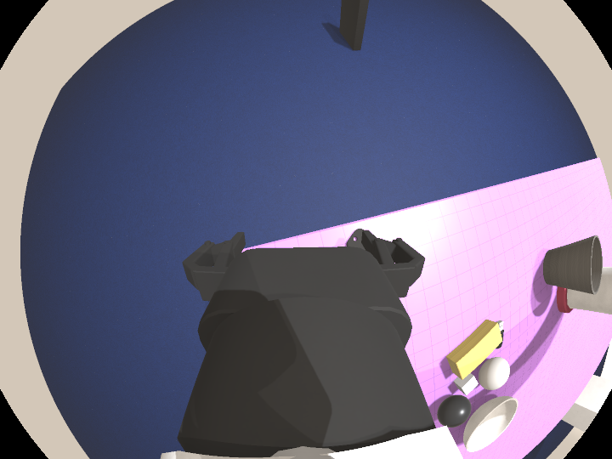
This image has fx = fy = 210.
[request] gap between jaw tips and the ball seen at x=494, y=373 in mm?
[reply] 265
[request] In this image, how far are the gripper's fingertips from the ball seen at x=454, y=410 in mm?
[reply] 251
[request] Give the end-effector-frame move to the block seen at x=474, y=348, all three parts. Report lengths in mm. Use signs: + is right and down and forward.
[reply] (178, 106, -60)
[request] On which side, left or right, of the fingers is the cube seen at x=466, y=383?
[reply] right
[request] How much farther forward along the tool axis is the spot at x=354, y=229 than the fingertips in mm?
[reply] 34
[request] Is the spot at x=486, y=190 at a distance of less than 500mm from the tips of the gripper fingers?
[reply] Yes
